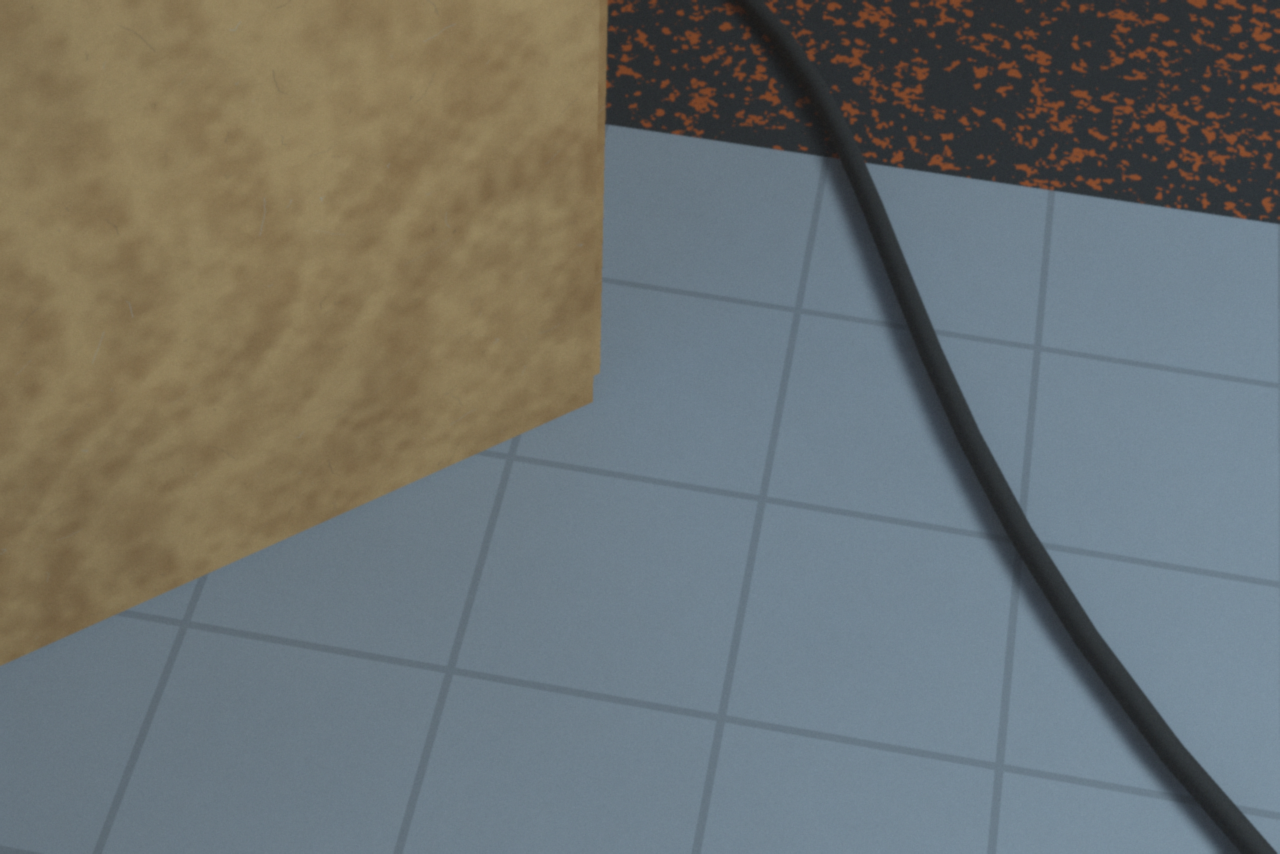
Camera-to-pixel (144, 46) range? Use a full sentence.
=> Pixel (144, 46) lies at roughly 207 mm from the camera.
Which is farther out, pixel (482, 500) or pixel (61, 400)? Use a full sentence.
=> Of pixel (482, 500) and pixel (61, 400), the one with the larger depth is pixel (482, 500).
For pixel (1029, 29) and pixel (490, 198), how much farther from the camera is the first? Use a full sentence.
=> Behind pixel (490, 198), at a greater camera distance, sits pixel (1029, 29), by 93 mm.
